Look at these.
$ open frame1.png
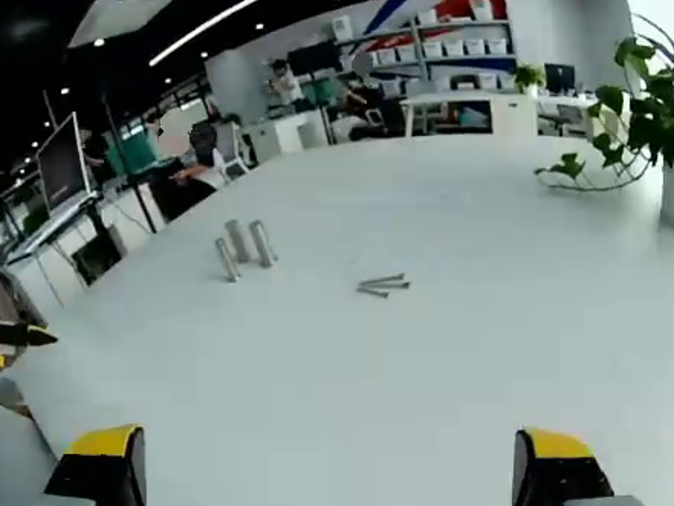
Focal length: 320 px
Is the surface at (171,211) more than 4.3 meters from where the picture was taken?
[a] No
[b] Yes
[a]
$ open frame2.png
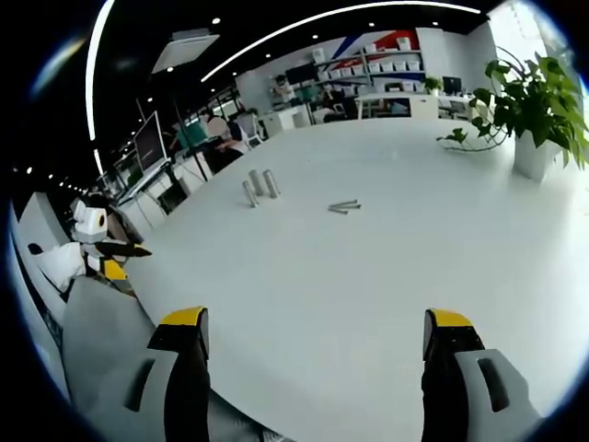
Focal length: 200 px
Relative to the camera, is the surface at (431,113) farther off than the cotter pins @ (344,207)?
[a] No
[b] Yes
[b]
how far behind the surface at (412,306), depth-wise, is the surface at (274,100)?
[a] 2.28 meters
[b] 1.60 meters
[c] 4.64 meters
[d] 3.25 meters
[c]
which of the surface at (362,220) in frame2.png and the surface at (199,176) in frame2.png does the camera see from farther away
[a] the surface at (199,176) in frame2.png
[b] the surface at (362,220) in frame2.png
[a]
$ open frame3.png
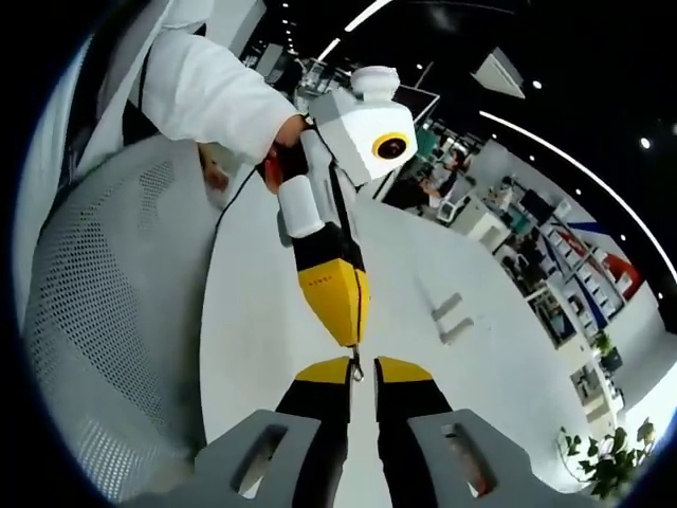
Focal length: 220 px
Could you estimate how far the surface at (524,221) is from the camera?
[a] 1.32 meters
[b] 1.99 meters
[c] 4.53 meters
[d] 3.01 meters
[d]
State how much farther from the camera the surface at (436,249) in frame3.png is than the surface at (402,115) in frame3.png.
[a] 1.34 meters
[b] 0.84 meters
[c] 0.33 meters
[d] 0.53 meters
[d]
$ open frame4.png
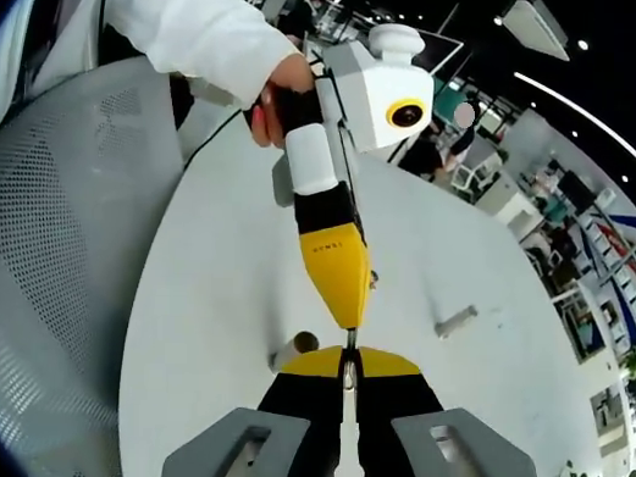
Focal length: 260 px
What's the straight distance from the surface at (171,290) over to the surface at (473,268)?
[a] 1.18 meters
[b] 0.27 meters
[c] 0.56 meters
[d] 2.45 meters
[c]
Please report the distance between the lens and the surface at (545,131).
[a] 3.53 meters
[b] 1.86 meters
[a]
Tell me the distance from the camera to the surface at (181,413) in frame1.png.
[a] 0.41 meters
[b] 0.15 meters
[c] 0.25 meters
[c]
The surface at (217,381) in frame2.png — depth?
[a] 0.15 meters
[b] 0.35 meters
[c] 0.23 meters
[a]
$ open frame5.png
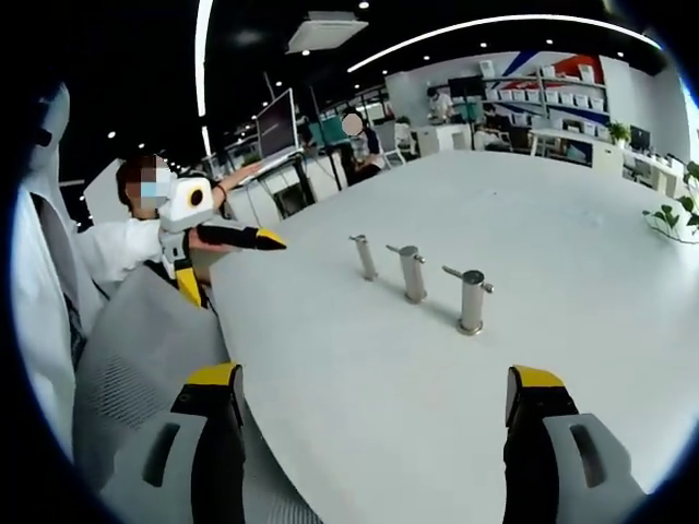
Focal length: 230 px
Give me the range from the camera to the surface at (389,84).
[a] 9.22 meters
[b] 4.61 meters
[b]
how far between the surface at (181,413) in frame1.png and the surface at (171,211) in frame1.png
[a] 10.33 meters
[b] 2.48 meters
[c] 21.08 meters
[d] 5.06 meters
[b]
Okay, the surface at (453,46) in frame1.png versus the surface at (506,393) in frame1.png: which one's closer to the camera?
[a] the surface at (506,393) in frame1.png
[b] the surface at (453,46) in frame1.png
[a]
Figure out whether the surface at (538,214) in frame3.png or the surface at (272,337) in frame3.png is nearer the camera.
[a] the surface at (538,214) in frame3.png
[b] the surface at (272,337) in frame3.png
[b]
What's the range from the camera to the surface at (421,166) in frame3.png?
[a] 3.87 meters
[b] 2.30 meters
[b]
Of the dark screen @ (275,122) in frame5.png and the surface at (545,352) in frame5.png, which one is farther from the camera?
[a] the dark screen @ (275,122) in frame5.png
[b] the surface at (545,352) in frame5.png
[a]
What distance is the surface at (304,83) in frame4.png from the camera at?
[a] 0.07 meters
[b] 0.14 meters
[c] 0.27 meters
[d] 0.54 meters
[b]
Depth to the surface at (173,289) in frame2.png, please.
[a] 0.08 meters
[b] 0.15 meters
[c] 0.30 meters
[c]
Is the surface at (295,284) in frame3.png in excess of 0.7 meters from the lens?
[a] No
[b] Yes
[a]
